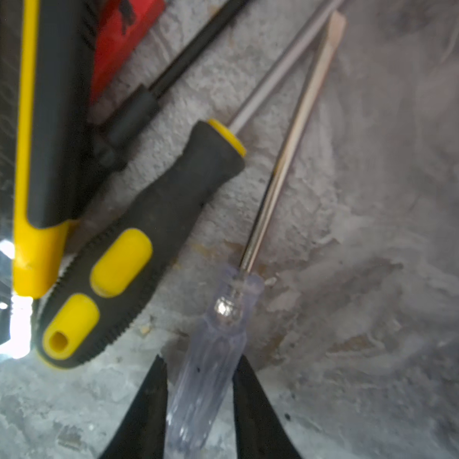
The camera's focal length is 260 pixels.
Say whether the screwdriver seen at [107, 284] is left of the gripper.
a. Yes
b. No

a.

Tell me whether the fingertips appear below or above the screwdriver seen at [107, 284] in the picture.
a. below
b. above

a.

